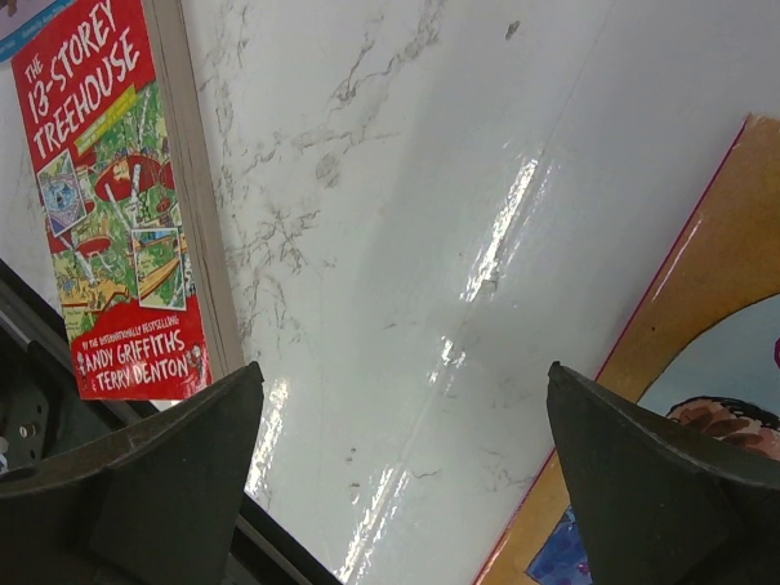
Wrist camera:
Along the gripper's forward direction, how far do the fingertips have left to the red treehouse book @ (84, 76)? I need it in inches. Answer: 6.7 in
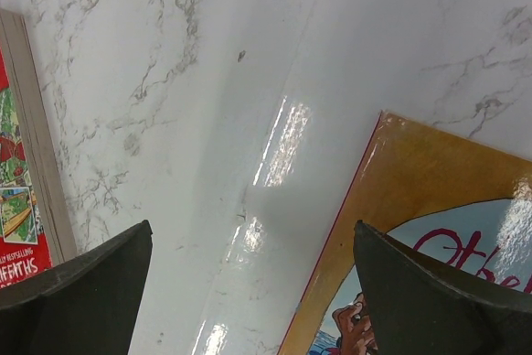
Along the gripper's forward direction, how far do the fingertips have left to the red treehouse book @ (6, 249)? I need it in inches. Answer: 1.8 in
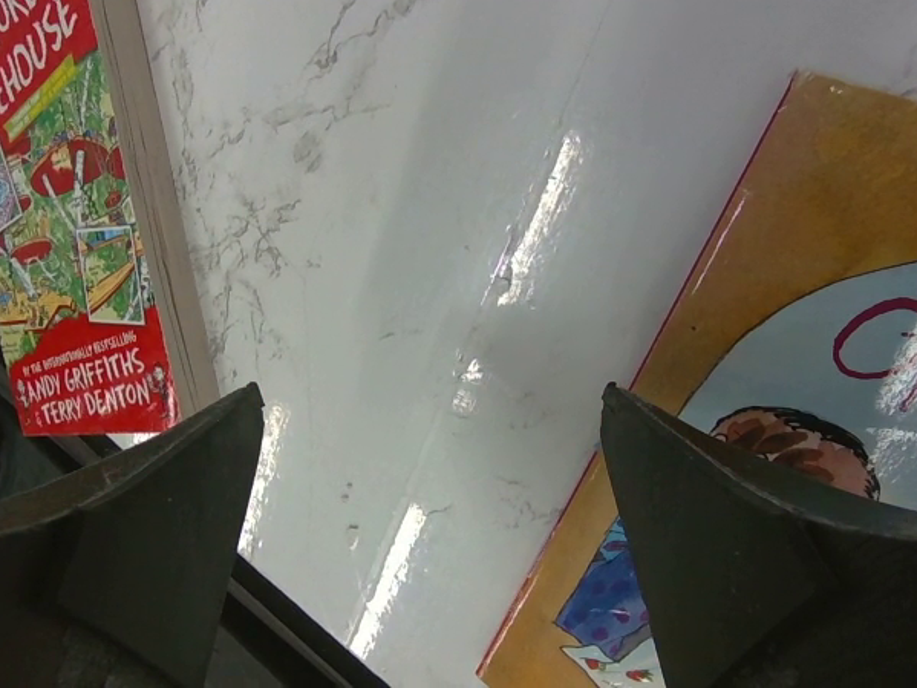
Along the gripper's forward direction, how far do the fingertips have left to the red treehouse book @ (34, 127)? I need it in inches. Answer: 5.5 in
